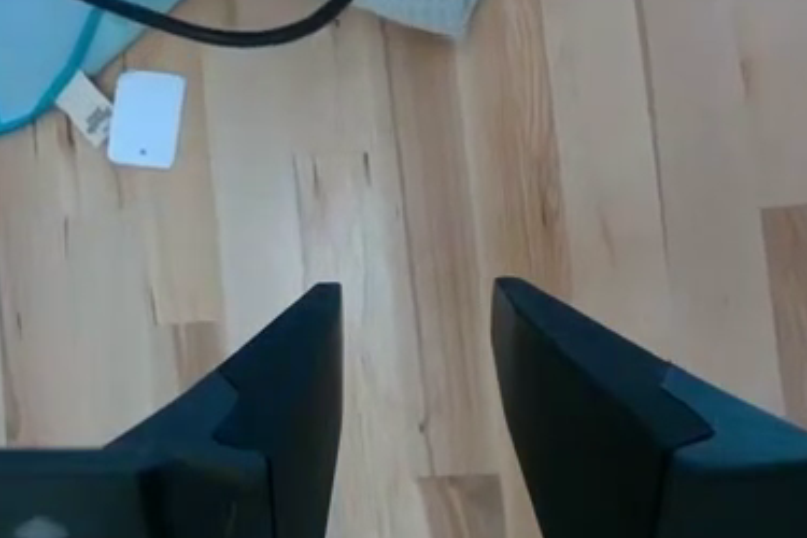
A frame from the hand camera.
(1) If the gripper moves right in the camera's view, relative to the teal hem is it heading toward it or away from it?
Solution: Away from it
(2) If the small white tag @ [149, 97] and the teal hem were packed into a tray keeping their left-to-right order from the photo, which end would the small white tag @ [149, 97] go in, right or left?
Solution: Right
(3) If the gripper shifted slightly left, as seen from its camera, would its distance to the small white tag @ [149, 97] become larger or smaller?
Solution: Smaller
